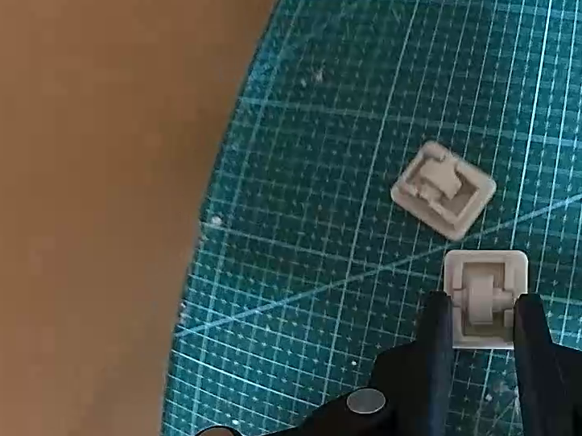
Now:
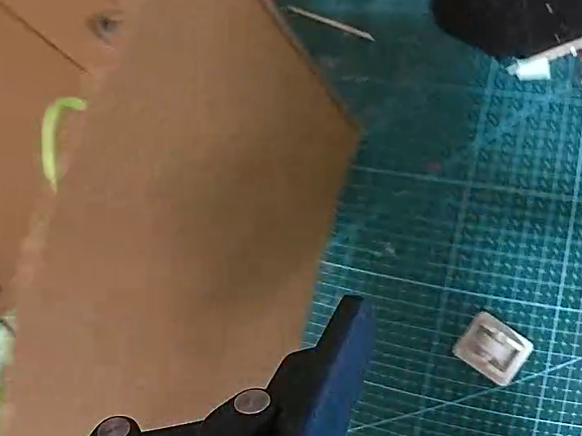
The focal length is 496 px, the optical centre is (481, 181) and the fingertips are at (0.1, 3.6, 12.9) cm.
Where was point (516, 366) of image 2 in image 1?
[473, 213]
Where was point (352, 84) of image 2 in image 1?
out of view
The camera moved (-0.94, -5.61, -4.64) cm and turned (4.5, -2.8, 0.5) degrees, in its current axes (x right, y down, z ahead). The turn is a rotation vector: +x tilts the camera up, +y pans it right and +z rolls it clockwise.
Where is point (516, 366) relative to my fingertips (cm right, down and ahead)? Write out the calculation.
Match in image 1: (473, 213)
Lens distortion: too large to triangulate
Estimated depth ≈ 20.0 cm
Right of the camera ≈ 1.5 cm
Down from the camera ≈ 7.8 cm
Offset = (right, down, depth) − fingertips = (1.5, 7.8, 20.0) − (0.1, 3.6, 12.9) = (1.4, 4.2, 7.1) cm
Would the fingertips close on that exact spot? no
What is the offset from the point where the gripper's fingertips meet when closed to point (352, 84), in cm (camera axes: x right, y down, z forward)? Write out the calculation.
Match in image 1: out of view, so can't triangulate
Estimated depth ≈ 26.1 cm
Right of the camera ≈ -7.1 cm
Down from the camera ≈ -5.3 cm
Offset = (right, down, depth) − fingertips = (-7.1, -5.3, 26.1) − (0.1, 3.6, 12.9) = (-7.2, -8.9, 13.2) cm
Would the fingertips close on that exact spot? no
